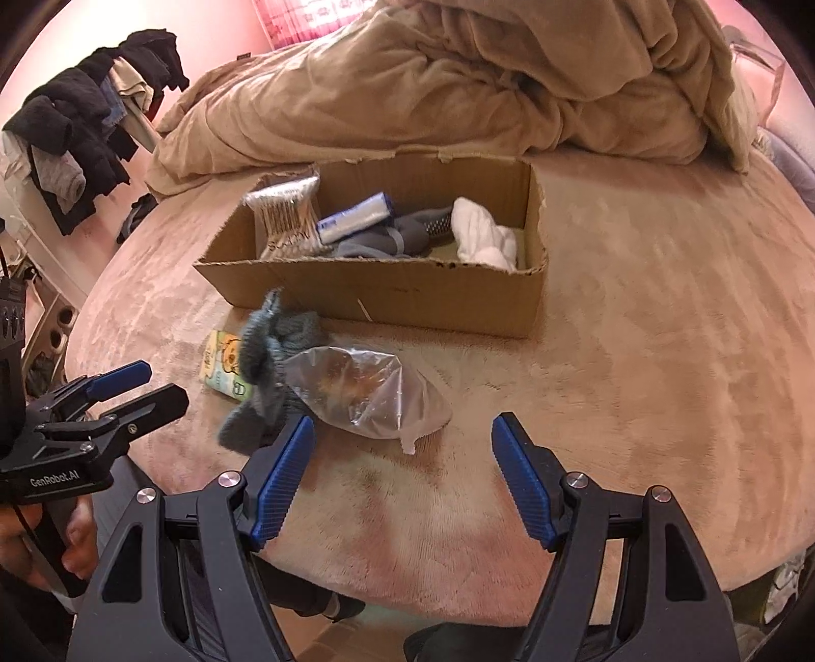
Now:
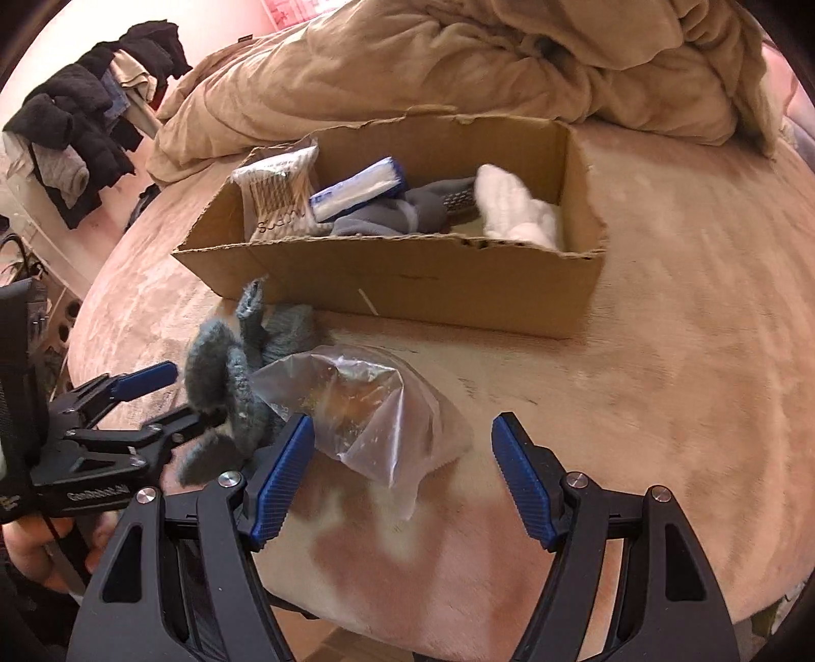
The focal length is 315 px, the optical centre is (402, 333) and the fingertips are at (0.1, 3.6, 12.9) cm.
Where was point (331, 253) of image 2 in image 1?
[336, 271]
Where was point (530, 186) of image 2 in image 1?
[496, 215]
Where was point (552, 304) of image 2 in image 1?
[509, 310]
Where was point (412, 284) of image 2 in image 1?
[400, 296]
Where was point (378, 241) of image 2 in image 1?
[375, 263]
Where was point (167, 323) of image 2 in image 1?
[180, 327]
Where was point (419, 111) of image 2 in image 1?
[407, 150]
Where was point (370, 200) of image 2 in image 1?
[366, 228]
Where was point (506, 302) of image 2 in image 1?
[473, 309]
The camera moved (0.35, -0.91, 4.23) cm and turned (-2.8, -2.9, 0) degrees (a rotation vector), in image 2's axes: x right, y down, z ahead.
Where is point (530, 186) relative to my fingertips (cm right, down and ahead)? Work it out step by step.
Match in image 1: (496, 215)
Lens distortion: too large to triangulate
Estimated depth ≈ 19.0 cm
Right of the camera ≈ 9.0 cm
Down from the camera ≈ -10.4 cm
From the fingertips = (right, down, depth) − fingertips = (9.0, -10.4, 19.0) − (0.1, 3.6, 12.9) = (8.9, -14.0, 6.1) cm
Between the fingers? no
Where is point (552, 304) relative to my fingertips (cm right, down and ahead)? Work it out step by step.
Match in image 1: (509, 310)
Lens distortion: too large to triangulate
Estimated depth ≈ 12.6 cm
Right of the camera ≈ 6.6 cm
Down from the camera ≈ -1.3 cm
From the fingertips = (right, down, depth) − fingertips = (6.6, -1.3, 12.6) − (0.1, 3.6, 12.9) = (6.5, -4.9, -0.3) cm
Between the fingers? no
